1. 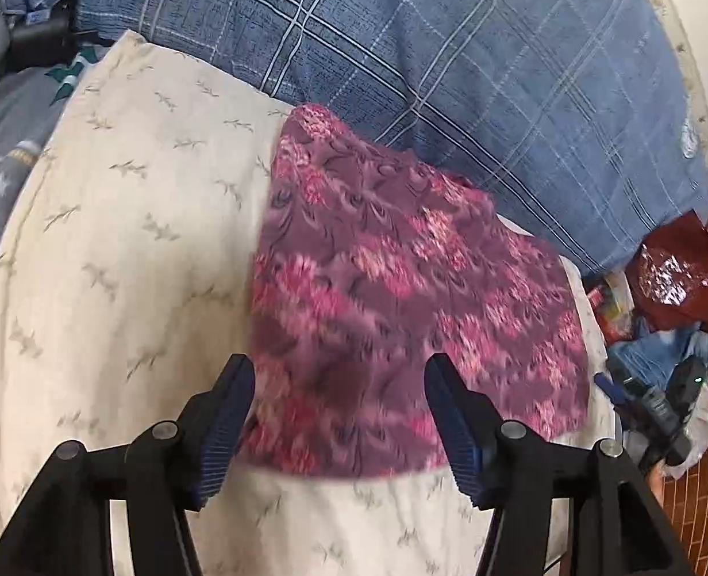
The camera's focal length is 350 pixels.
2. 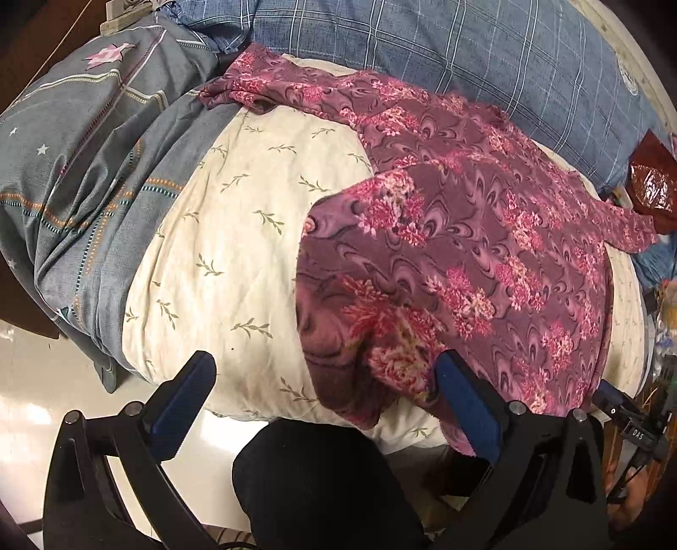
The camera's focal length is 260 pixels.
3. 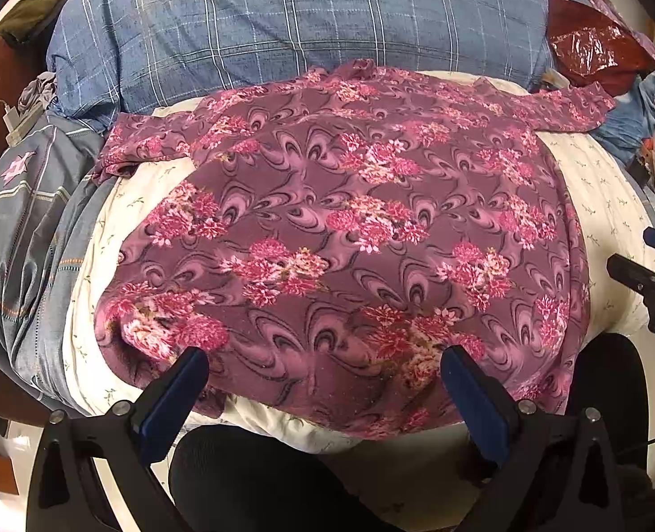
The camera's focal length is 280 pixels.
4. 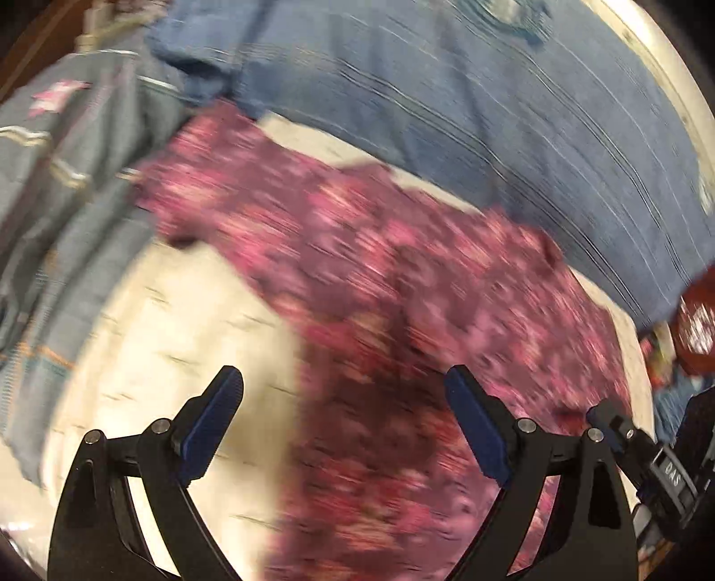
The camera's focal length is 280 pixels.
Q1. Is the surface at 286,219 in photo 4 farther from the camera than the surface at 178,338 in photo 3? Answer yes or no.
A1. yes

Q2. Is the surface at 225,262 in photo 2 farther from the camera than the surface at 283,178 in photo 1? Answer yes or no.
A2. no

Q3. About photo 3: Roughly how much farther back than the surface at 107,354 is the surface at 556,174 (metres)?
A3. 0.110

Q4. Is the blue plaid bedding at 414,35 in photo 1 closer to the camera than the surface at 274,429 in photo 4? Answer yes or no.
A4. no

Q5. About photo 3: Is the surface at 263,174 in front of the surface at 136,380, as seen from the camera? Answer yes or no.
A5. no

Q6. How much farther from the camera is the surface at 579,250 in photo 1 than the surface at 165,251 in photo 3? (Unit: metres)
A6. 0.343

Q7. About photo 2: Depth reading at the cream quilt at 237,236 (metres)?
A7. 0.195

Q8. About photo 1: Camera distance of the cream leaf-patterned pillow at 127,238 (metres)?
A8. 0.181

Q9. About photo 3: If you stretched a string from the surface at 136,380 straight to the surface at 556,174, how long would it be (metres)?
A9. 0.474

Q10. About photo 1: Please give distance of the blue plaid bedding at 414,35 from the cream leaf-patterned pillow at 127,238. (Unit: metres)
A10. 0.292

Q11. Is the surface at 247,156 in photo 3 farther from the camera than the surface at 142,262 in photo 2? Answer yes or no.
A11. yes

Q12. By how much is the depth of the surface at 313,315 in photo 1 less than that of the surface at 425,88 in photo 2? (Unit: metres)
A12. 0.171

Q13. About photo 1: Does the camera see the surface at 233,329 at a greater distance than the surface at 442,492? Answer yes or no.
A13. no

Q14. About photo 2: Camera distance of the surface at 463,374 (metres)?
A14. 0.085

